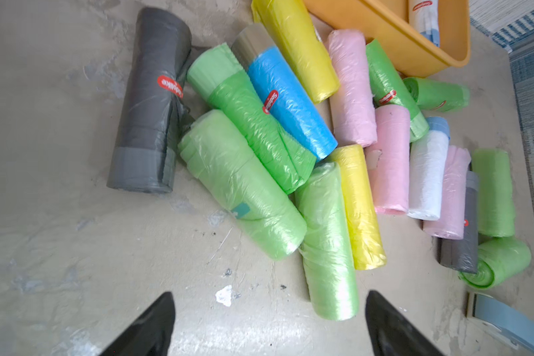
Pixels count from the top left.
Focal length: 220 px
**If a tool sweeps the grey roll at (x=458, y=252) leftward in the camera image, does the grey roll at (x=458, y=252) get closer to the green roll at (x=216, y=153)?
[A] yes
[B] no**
A

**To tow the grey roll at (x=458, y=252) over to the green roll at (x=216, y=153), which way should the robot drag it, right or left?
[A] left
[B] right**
A

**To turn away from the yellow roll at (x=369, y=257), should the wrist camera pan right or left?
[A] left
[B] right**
A

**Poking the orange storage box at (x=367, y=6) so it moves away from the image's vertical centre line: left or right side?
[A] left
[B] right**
A

